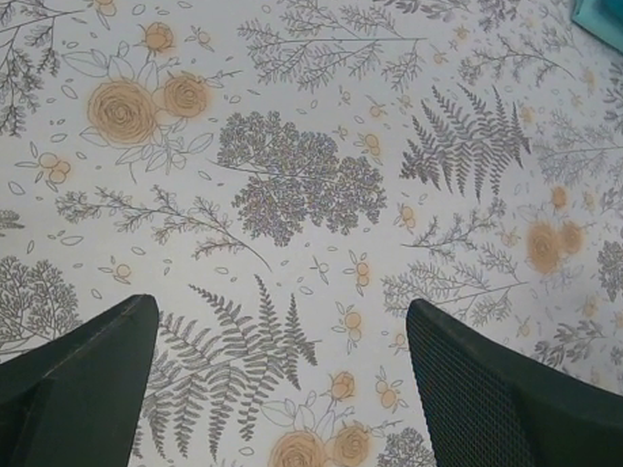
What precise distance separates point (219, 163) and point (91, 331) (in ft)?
0.758

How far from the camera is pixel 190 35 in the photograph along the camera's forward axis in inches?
13.20

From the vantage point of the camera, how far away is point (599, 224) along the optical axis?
52.3cm

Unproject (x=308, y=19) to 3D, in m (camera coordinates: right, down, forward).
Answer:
(-0.002, -0.153, 0.384)

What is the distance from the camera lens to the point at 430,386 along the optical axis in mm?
125

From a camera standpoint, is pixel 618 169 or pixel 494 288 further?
pixel 618 169

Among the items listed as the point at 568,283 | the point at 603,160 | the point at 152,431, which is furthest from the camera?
the point at 603,160

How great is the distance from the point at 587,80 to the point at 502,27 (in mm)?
121

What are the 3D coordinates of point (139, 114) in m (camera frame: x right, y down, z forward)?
(-0.102, -0.070, 0.310)

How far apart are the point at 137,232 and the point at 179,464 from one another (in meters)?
0.133

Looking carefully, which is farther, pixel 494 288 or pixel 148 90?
pixel 494 288

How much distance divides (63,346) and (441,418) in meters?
0.080

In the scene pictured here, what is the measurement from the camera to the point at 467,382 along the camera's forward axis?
0.100 meters

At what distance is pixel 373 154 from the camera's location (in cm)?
39.5

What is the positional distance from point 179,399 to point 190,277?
70 millimetres

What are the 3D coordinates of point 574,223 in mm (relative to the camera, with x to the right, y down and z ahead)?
(243, -9, 504)

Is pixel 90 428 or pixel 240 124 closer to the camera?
pixel 90 428

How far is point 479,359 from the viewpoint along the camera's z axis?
0.321 feet

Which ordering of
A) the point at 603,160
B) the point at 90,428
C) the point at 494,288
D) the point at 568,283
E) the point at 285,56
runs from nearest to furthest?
the point at 90,428
the point at 285,56
the point at 494,288
the point at 568,283
the point at 603,160

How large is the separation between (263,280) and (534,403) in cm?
26.6

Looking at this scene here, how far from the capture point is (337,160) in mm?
378

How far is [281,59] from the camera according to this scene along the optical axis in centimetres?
36.7

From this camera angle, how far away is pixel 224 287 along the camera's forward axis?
32.1 centimetres
